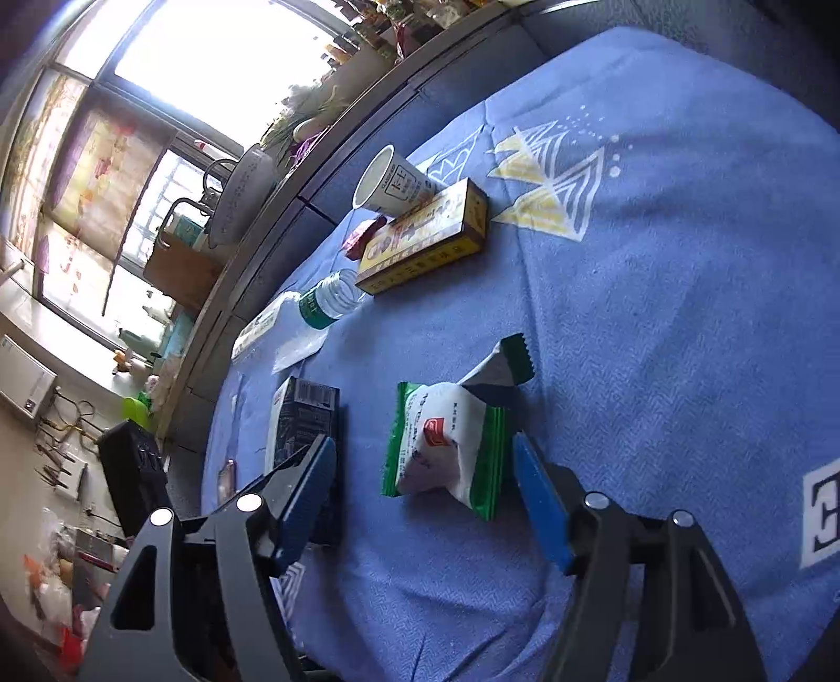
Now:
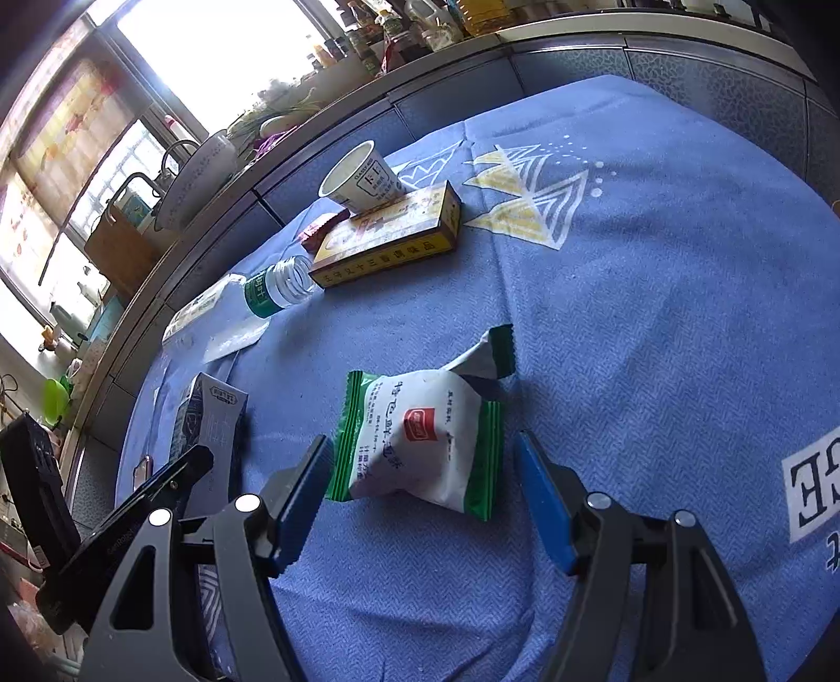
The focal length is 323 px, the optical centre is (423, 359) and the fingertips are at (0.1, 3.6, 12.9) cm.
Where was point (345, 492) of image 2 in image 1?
[394, 489]
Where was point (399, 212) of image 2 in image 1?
[427, 217]
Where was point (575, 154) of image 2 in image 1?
[591, 129]
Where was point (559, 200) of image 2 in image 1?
[579, 185]
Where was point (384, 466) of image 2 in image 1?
[417, 467]
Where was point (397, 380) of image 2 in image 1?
[426, 391]
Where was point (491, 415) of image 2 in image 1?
[496, 422]
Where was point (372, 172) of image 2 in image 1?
[397, 177]
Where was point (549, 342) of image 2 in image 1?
[569, 345]
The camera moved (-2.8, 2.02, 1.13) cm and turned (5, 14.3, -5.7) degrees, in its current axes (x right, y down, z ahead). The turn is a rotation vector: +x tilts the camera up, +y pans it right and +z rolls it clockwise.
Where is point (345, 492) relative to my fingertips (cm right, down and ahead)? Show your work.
Same point in image 1: (394, 489)
Lens distortion: small
Corrected for the turn = (394, 489) rotated by (-5, -14.3, 5.7) degrees = (290, 524)
Shift in x = 290 − 345 = -55 px
Pixels from centre = 290 − 423 = -133 px
Depth = (focal length × move right − pixels from centre × move ahead) ÷ shift = (323 × (-2.8) − (-133) × 1.13) ÷ (-55) = (-904.4 − (-150.29)) ÷ (-55) = -754.11 ÷ (-55) = 13.7 cm
Right of the camera ≈ -3.6 cm
Down from the camera ≈ 6.2 cm
Offset = (right, down, depth) − fingertips = (-3.6, 6.2, 13.7) − (0.1, 3.6, 12.9) = (-3.7, 2.6, 0.8) cm
Between the fingers? no
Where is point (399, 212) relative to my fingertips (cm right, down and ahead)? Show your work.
Same point in image 1: (427, 217)
Lens distortion: too large to triangulate
Estimated depth ≈ 22.7 cm
Right of the camera ≈ -1.8 cm
Down from the camera ≈ -11.2 cm
Offset = (right, down, depth) − fingertips = (-1.8, -11.2, 22.7) − (0.1, 3.6, 12.9) = (-1.9, -14.8, 9.8) cm
Between the fingers? no
